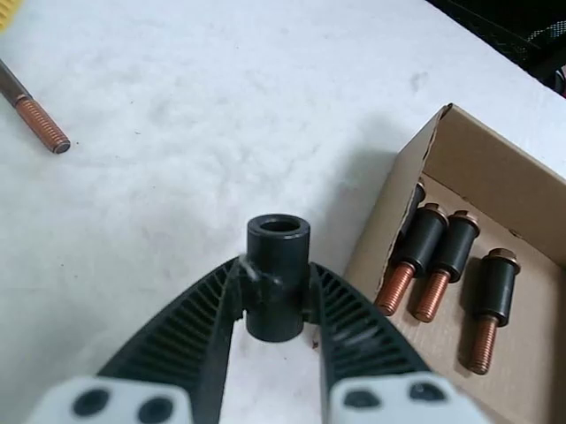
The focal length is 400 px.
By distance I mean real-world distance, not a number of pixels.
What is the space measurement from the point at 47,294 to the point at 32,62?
0.121 metres

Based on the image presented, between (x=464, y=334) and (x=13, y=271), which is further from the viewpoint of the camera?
(x=464, y=334)

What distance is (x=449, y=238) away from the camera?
0.215 meters

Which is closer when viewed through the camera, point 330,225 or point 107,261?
point 107,261

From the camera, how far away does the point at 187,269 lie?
0.576 feet

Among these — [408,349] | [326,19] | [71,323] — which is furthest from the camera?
[326,19]

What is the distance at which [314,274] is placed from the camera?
0.125 m

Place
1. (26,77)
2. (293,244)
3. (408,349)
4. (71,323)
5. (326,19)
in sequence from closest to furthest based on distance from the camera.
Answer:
(408,349) → (293,244) → (71,323) → (26,77) → (326,19)

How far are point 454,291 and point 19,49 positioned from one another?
259 mm

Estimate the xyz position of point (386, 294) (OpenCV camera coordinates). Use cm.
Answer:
(4.6, 4.0, 19.5)

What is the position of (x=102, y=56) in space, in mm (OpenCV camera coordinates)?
(-101, -83, 214)

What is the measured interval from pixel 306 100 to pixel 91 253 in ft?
0.504

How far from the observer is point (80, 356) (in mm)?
147

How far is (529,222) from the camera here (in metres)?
0.243

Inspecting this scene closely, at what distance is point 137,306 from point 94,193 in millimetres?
55

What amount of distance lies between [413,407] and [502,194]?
201mm

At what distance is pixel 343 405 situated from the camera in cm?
7.2

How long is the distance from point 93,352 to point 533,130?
1.134 ft

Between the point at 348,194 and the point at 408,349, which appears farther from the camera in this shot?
the point at 348,194

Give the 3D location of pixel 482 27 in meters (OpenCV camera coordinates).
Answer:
(0.250, -0.242, 0.525)

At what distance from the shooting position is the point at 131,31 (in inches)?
9.05

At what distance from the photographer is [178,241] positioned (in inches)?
7.09

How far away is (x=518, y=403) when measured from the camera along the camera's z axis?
0.200 meters
